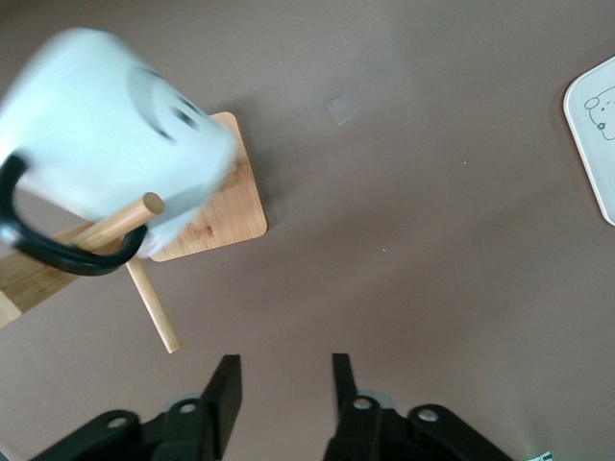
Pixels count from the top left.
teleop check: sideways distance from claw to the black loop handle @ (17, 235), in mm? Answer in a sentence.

Measured left/right from the fingertips, the black loop handle @ (17, 235) sits 103 mm left.

